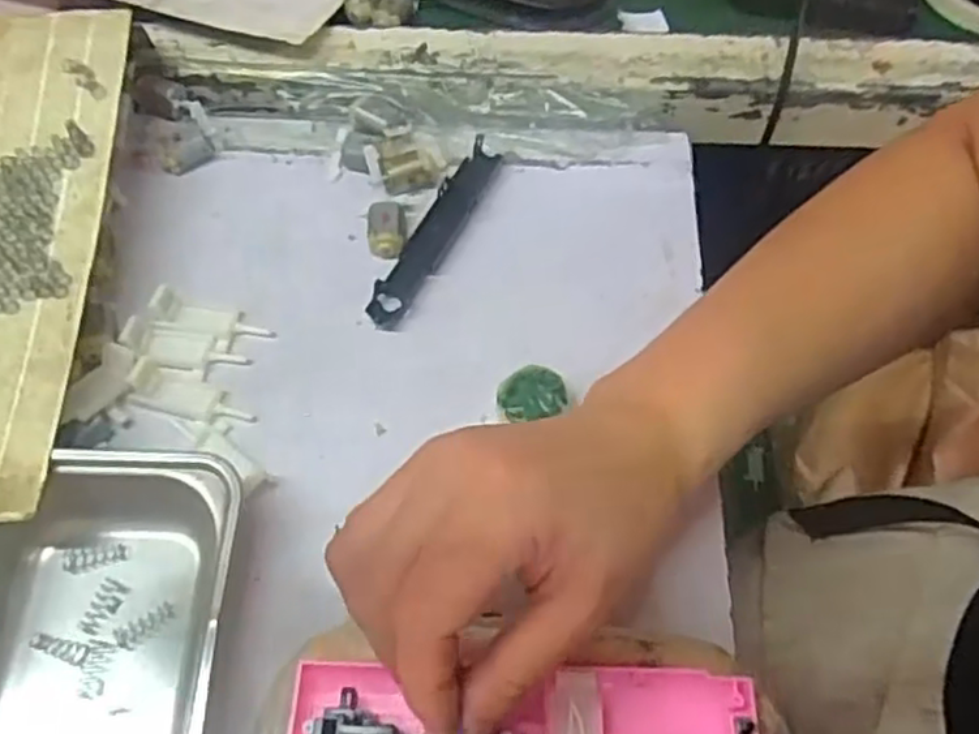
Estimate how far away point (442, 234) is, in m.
0.448
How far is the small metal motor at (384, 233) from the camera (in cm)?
45.2
